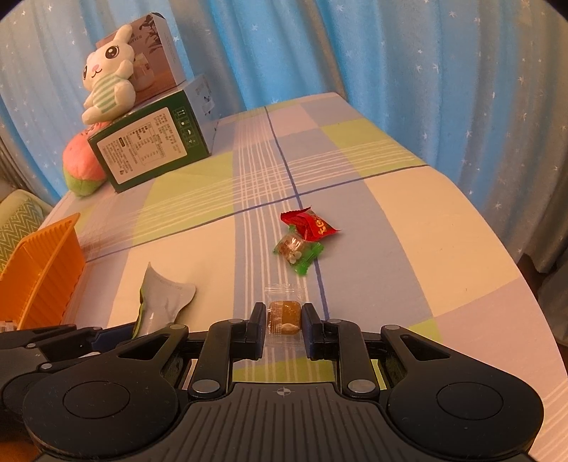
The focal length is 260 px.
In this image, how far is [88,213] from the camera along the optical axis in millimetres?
420

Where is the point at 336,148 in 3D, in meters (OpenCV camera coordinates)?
(0.075, -0.137, 0.349)

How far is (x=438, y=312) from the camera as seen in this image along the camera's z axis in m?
0.17

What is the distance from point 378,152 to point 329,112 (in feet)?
0.62

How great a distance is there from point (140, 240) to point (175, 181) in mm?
129

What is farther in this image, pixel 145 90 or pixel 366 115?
pixel 366 115

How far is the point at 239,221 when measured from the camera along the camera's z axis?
0.940ft

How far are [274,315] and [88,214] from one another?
48.0 cm

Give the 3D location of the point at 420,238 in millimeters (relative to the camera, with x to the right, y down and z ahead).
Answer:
(121, -6, 214)

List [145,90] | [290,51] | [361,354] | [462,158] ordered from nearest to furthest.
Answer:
[361,354]
[145,90]
[290,51]
[462,158]

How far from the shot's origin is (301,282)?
21.6 centimetres

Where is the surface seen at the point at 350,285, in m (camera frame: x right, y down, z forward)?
(0.053, 0.030, 0.202)

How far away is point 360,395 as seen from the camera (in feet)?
0.18

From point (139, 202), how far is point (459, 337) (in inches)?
17.47

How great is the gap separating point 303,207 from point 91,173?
44.7cm

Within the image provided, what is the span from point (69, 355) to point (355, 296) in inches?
9.10

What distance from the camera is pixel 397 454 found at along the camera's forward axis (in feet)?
0.11

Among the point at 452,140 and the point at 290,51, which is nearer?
the point at 290,51

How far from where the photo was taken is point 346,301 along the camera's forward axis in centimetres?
19.4

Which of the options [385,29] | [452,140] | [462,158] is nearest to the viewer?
[385,29]

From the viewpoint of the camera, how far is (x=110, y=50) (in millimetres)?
298

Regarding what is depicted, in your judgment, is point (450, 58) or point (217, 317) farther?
point (450, 58)

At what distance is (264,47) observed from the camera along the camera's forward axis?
1.871 feet
